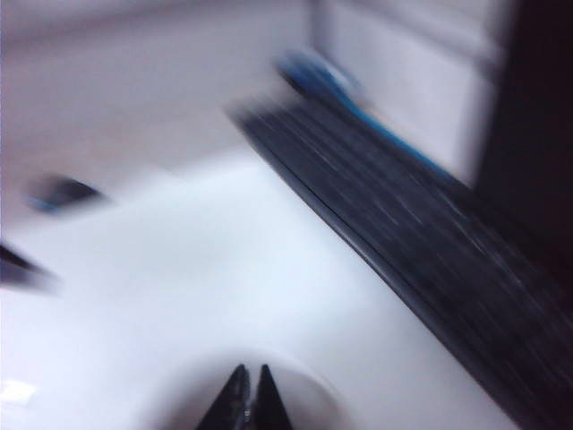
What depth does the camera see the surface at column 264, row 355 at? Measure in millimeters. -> Approximately 301 millimeters.
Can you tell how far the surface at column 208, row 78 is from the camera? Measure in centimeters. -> About 65.5 centimeters.
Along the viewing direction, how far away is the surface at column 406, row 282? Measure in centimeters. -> Estimated at 31.4 centimeters.
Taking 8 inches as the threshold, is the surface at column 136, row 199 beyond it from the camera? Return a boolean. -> True
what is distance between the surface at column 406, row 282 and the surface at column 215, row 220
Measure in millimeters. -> That's roughly 196 millimeters.
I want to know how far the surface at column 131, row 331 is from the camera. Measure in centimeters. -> Roughly 32.0 centimeters from the viewpoint.
